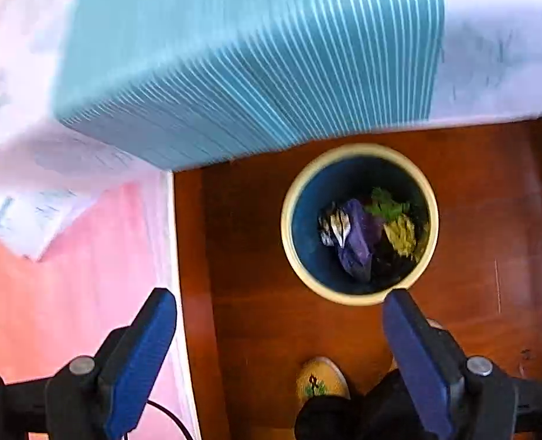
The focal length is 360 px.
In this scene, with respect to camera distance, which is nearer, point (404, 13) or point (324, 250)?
point (404, 13)

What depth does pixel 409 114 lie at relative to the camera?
0.716ft

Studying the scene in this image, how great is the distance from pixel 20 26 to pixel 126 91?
201 millimetres

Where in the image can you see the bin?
(299,258)

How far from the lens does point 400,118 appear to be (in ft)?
0.733

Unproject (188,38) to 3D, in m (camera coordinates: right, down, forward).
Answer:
(-0.041, -0.088, 0.156)

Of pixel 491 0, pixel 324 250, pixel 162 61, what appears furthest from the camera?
pixel 324 250

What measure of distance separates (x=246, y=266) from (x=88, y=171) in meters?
0.578

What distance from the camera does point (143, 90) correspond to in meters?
0.173

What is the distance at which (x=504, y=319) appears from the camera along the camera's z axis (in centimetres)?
62.8

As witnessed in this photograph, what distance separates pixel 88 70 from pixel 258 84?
107 millimetres

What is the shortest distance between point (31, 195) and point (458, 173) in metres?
0.755

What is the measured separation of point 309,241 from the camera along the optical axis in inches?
25.18

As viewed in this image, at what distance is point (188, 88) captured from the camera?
0.174 m

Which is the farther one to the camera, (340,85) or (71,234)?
(71,234)

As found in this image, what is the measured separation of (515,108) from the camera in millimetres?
203

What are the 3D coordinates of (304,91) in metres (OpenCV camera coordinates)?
(0.018, -0.070, 0.186)

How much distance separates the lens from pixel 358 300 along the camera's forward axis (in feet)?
1.647
